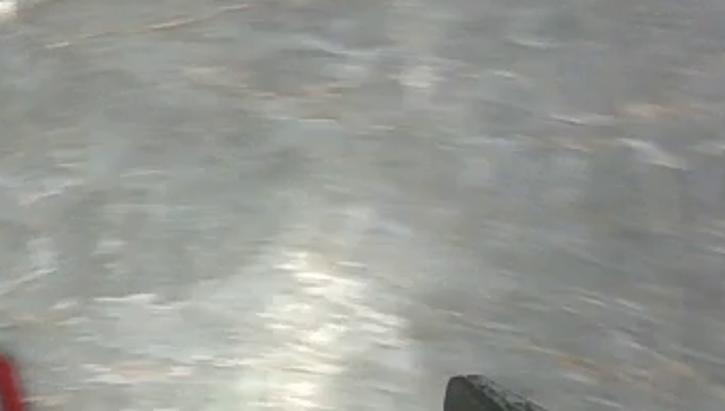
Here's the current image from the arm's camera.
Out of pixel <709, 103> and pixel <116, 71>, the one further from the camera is pixel <116, 71>.
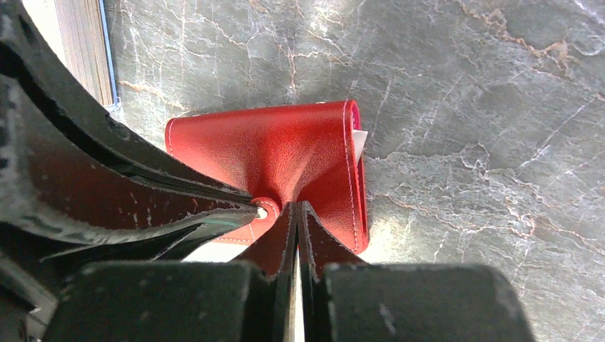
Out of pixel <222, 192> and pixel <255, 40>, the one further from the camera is pixel <255, 40>.
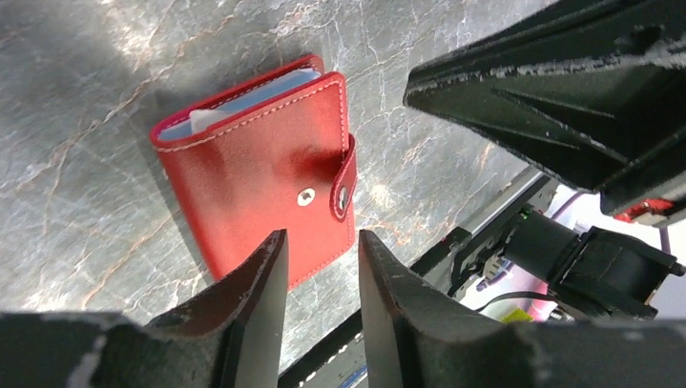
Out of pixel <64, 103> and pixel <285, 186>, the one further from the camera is pixel <285, 186>.
